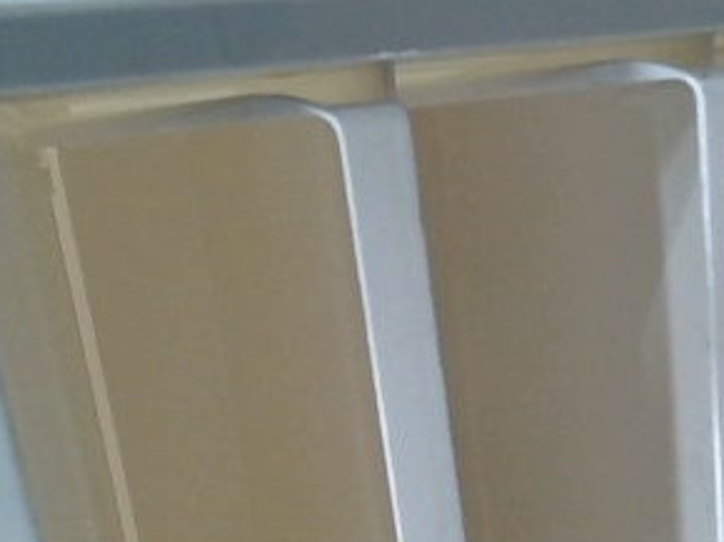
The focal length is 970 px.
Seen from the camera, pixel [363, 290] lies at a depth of 159 mm.
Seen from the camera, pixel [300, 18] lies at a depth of 146 mm.
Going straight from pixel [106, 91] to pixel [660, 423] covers 125 mm.
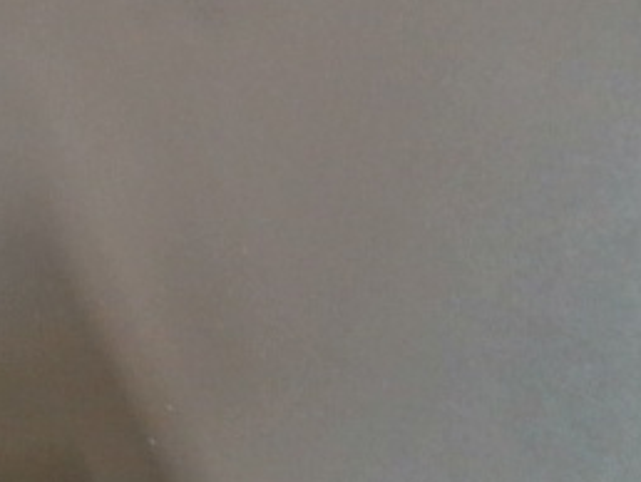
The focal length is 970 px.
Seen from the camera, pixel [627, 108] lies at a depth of 357 mm.
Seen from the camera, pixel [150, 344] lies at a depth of 461 mm.
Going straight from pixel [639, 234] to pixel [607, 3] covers 88 mm.
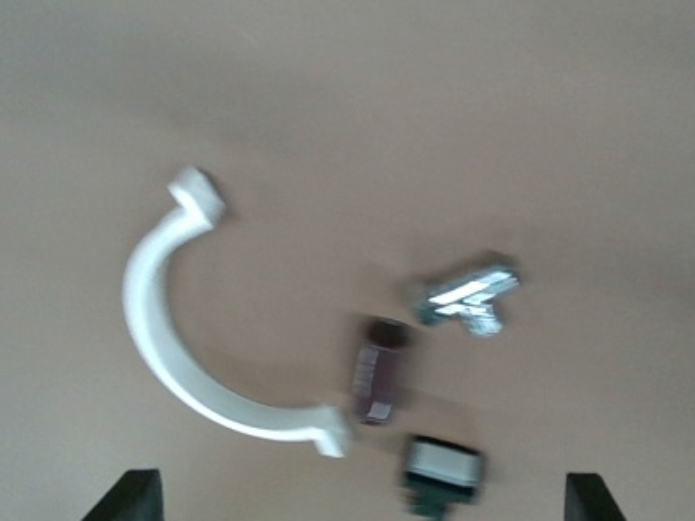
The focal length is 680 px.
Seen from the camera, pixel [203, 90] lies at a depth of 377 mm.
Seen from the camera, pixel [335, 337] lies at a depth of 430 mm.
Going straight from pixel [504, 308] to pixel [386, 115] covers 130 mm.
